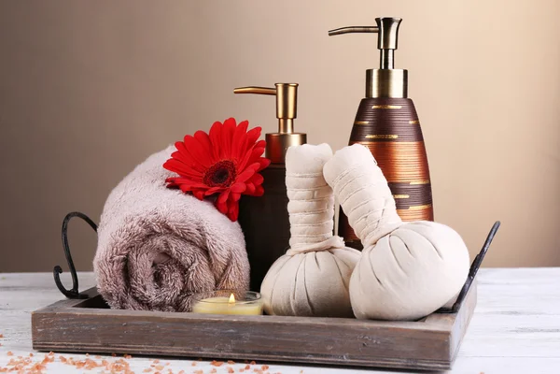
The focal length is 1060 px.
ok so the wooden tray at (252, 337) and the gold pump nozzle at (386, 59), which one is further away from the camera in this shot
The gold pump nozzle sits farther back.
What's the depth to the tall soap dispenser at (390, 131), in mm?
It's roughly 1036 mm from the lens.
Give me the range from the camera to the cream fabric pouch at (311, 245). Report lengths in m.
0.936 m from the camera.
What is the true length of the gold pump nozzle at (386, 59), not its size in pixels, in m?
Around 0.079 m long.
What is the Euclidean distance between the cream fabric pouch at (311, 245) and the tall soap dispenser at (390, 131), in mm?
That's roughly 167 mm.
